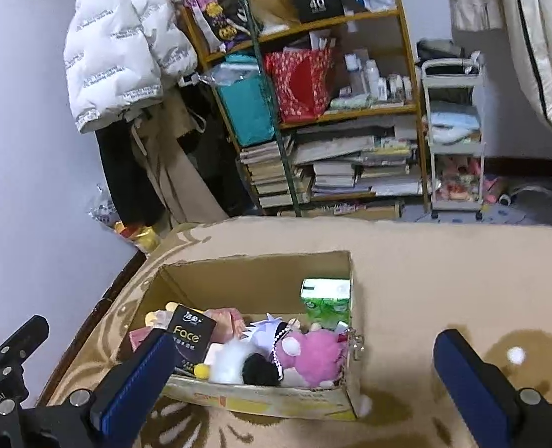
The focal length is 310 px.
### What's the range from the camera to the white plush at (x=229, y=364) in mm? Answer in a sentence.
The white plush at (x=229, y=364) appears at a camera distance of 250 millimetres.

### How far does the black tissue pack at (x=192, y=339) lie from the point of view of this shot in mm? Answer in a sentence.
The black tissue pack at (x=192, y=339) has a depth from the camera of 289 millimetres.

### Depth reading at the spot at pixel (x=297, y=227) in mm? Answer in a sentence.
Measured from the camera, the spot at pixel (x=297, y=227) is 564 millimetres away.

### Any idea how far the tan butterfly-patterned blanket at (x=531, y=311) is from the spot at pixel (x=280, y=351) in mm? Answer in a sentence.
Measured in 3D, the distance from the tan butterfly-patterned blanket at (x=531, y=311) to the spot at pixel (x=280, y=351) is 308 millimetres.

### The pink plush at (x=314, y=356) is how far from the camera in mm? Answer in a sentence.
From the lens, the pink plush at (x=314, y=356) is about 228 millimetres away.

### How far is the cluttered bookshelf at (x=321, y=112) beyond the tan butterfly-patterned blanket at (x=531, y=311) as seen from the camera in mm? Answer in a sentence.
Behind the tan butterfly-patterned blanket at (x=531, y=311), at a greater camera distance, sits the cluttered bookshelf at (x=321, y=112), by 736 millimetres.

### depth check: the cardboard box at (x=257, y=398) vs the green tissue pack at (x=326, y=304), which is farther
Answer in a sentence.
Measured from the camera, the farther of the cardboard box at (x=257, y=398) and the green tissue pack at (x=326, y=304) is the green tissue pack.

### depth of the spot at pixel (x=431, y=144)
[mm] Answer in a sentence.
The distance between the camera and the spot at pixel (x=431, y=144) comes out to 893 millimetres.

